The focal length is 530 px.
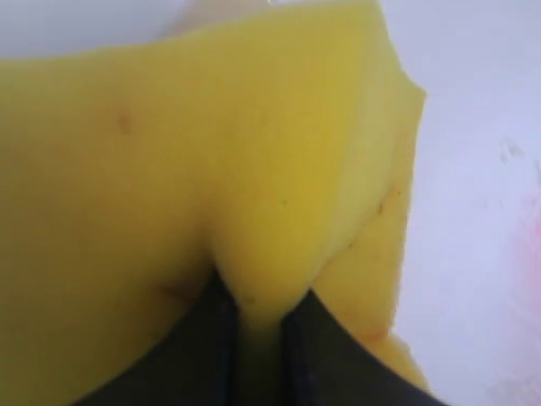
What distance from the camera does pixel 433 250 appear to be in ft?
0.707

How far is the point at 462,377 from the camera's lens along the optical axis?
0.720 feet

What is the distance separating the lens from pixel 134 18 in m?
0.211

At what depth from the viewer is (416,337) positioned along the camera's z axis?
219 millimetres

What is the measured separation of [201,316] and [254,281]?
18 millimetres

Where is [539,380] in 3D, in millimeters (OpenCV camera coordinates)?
(107, 71, 219)

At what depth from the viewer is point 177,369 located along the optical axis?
3.08 inches

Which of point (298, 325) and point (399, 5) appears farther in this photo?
point (399, 5)

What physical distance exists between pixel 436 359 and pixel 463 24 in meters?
0.133

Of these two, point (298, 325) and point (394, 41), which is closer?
point (298, 325)

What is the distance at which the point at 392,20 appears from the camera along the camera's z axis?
0.209m

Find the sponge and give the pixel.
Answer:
(177, 156)

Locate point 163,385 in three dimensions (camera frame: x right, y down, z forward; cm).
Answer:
(-1.5, 2.5, 7.3)

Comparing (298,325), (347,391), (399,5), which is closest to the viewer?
(347,391)

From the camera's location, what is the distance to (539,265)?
0.215 m

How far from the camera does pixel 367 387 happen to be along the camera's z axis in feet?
0.247

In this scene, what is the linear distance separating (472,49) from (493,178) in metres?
0.051

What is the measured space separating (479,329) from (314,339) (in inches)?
5.85
